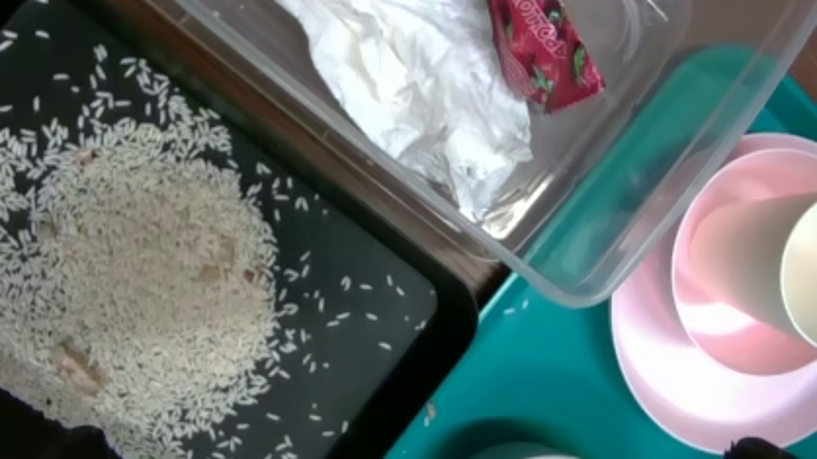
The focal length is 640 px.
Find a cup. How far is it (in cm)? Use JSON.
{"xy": [773, 258], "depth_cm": 28.1}
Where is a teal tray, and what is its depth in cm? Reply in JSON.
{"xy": [532, 385], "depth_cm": 36.0}
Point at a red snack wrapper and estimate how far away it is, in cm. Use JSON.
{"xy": [546, 61], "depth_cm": 28.8}
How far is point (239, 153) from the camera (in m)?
0.312
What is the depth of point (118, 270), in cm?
30.6
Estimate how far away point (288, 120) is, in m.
0.315
